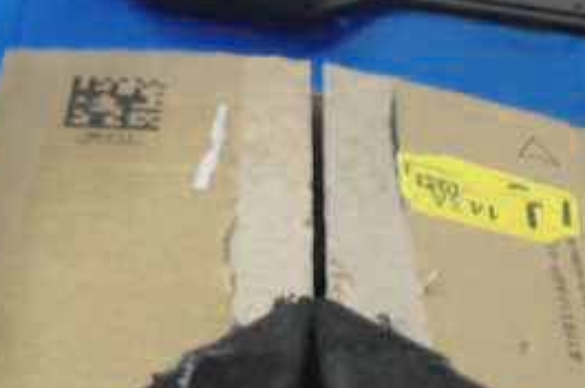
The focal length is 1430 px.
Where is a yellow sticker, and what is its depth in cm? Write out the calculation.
Location: (442, 186)
Edge pixels: (399, 174), (579, 225)
Size in pixels = sqrt((579 - 399)^2 + (225 - 174)^2) = 187 px
Real size: about 6.1 cm
Distance from the camera = focal length * real size / size in pixels = 1430 * 6.1 / 187 = 46.6 cm
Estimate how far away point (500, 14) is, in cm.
80.3
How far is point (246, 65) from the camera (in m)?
0.485
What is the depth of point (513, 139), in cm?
49.2
